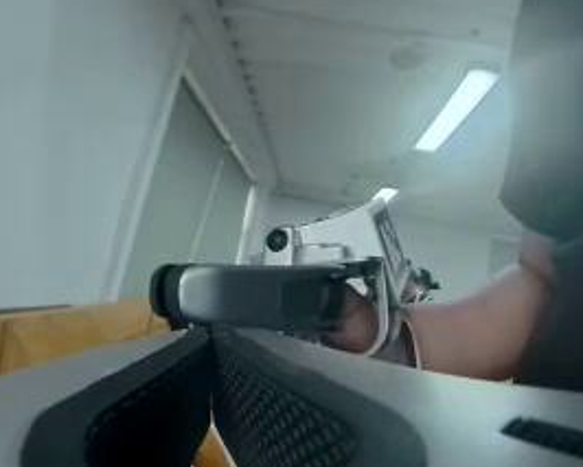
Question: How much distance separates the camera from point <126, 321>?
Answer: 71.5 inches

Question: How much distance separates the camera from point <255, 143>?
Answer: 160.6 inches

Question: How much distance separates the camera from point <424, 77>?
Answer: 99.4 inches

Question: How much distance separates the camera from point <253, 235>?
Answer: 220.5 inches

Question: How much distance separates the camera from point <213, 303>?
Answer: 5.9 inches

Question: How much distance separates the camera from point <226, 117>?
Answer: 129.3 inches

